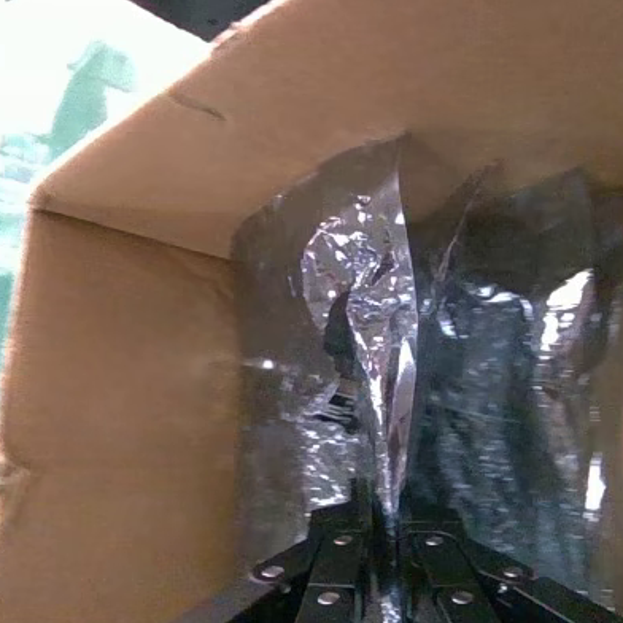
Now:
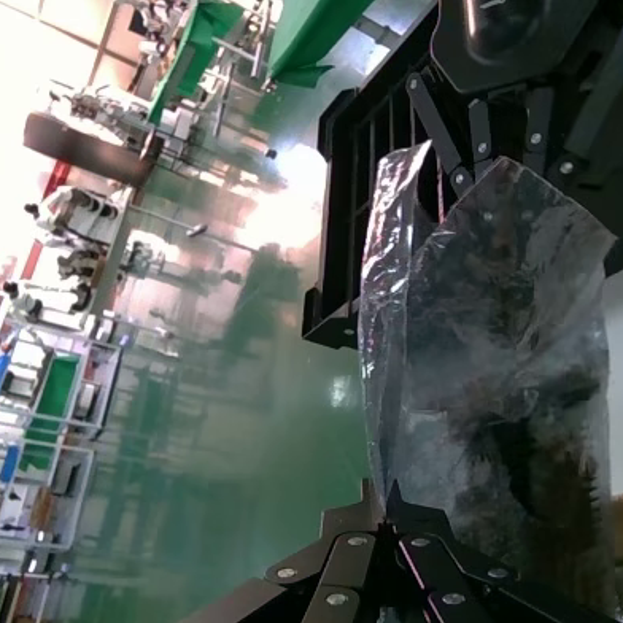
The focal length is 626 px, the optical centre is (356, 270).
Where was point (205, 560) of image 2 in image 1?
hidden
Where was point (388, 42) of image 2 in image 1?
out of view
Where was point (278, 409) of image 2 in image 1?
hidden
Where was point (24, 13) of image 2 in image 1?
out of view
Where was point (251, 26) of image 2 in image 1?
out of view
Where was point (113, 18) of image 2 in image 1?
out of view
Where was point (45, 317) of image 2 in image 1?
out of view
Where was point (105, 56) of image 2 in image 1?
out of view
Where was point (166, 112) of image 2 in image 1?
out of view
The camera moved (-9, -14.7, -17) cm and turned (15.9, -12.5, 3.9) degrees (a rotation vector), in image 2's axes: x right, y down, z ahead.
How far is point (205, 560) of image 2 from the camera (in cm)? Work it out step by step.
In image 1: hidden, so can't triangulate
Estimated depth ≈ 310.9 cm
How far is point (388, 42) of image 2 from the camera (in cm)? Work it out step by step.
In image 1: out of view, so can't triangulate
Estimated depth ≈ 186.0 cm
